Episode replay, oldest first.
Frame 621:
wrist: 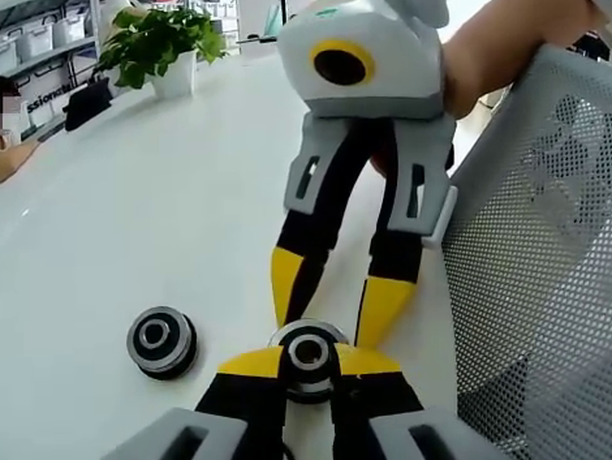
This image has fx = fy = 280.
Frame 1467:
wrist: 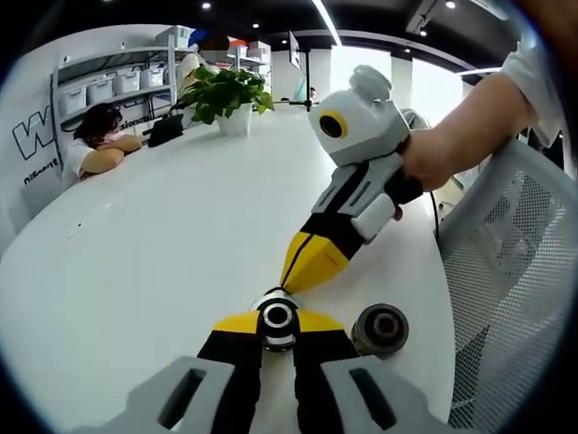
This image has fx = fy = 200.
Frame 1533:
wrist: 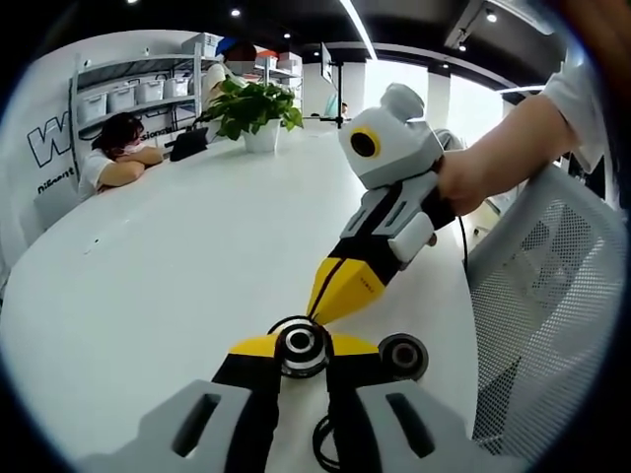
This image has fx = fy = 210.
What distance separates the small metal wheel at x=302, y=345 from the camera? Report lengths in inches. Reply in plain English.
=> 4.7 inches from the camera.
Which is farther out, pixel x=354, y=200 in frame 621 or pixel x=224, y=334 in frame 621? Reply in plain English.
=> Pixel x=354, y=200 in frame 621 sits farther back.
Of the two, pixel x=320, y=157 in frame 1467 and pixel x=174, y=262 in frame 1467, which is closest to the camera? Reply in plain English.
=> Pixel x=174, y=262 in frame 1467, it seems.
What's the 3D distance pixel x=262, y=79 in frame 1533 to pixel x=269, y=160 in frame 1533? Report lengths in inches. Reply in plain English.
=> Somewhere around 129.3 inches.
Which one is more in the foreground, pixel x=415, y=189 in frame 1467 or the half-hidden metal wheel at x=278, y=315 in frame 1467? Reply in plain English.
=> It's the half-hidden metal wheel at x=278, y=315 in frame 1467.
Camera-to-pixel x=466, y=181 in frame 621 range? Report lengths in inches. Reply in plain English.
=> 8.4 inches.
